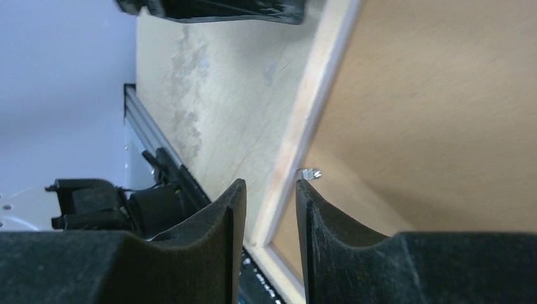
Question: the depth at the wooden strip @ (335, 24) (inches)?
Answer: 5.9 in

